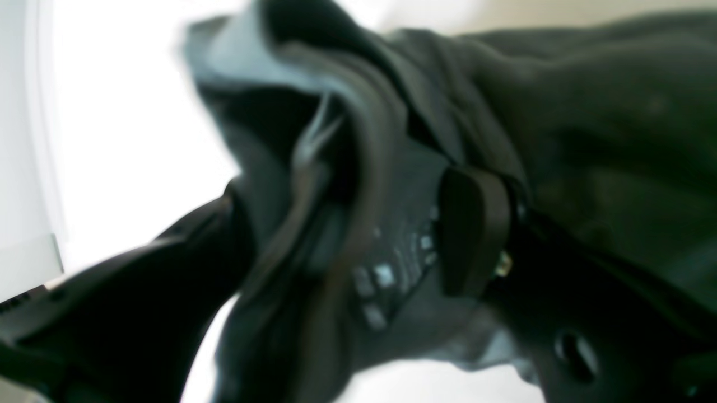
> Give the 3D distance separating point <88, 150> and point <87, 147>. Answer in centimetres.
My estimate is 0.3 centimetres.
> Figure out whether point <87, 147> or point <14, 192> is nearer the camera.
It looks like point <87, 147> is nearer.
> What's the distance from my viewpoint to point <88, 150> in centimetres?
Close to 30.6 centimetres.
